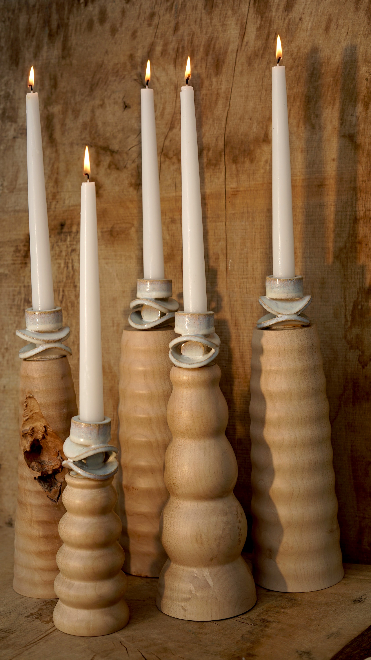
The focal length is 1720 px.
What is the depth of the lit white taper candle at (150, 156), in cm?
183.6
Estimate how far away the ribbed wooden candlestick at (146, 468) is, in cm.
182.7
